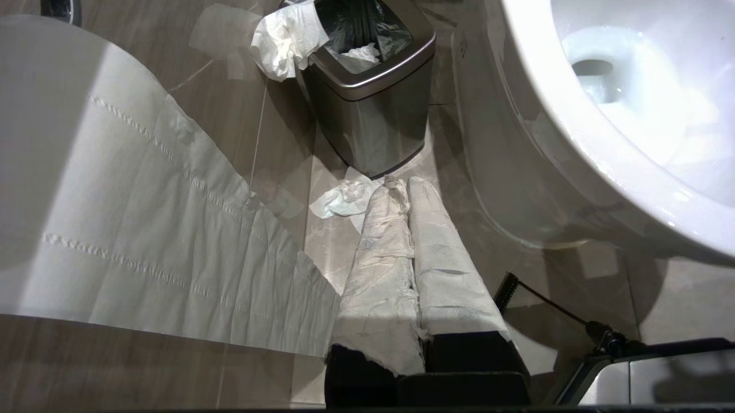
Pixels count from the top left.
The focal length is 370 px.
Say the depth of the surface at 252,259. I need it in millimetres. 271 millimeters
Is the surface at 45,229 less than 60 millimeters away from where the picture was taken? no
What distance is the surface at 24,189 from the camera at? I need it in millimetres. 122 millimeters
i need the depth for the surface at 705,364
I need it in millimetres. 397 millimeters
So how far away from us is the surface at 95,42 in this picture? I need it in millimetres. 140 millimeters
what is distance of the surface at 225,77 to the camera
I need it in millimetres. 426 millimeters
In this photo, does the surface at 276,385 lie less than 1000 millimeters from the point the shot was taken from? yes
